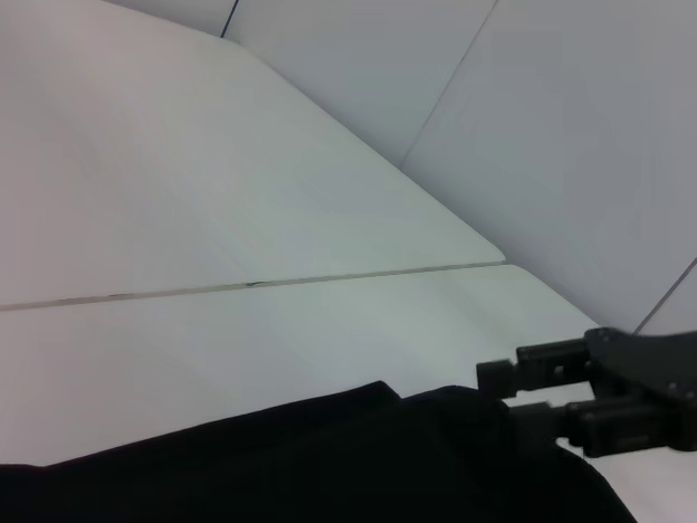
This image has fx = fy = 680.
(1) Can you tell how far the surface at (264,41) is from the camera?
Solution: 105.7 cm
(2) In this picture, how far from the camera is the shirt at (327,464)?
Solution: 31.9 cm
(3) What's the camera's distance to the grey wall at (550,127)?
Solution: 83.8 cm
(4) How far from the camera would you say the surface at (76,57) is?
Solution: 66.0 cm
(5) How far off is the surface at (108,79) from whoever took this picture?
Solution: 65.3 cm
